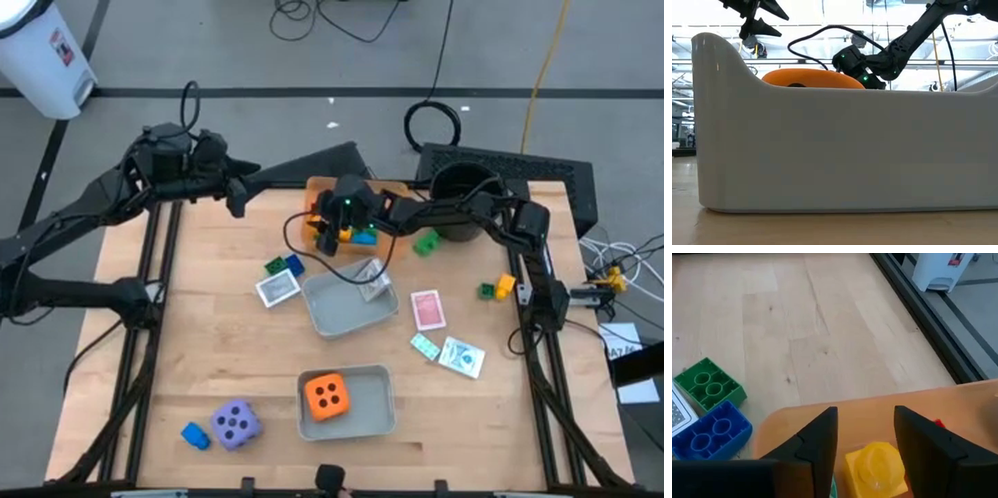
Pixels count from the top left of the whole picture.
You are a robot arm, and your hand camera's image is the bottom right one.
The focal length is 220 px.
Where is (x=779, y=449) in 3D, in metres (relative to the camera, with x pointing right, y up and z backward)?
(-0.016, -0.021, -0.064)

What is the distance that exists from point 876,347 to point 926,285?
1.822m

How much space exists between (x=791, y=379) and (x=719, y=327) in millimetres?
111

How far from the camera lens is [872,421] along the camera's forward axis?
14.6 cm

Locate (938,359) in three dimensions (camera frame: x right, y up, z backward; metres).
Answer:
(0.117, 0.019, -0.243)

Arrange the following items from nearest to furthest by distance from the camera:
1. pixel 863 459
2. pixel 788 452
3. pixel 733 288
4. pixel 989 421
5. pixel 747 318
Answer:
pixel 788 452 → pixel 863 459 → pixel 989 421 → pixel 747 318 → pixel 733 288

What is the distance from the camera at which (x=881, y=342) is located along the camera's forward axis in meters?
0.251

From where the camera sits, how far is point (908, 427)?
0.277 feet

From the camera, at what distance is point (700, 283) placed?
11.71 inches

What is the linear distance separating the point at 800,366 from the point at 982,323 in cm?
182.5

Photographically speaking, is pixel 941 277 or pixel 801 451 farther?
pixel 941 277

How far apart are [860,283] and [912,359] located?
14.9 centimetres

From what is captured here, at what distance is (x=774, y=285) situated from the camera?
305 mm

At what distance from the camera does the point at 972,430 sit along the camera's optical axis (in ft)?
0.617

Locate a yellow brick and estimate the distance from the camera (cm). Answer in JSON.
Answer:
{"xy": [876, 467], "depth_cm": 11.8}

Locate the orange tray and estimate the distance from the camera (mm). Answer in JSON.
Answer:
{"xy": [979, 399], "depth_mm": 161}

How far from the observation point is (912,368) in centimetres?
23.2

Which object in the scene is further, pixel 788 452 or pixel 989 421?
pixel 989 421

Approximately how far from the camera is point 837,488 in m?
0.150
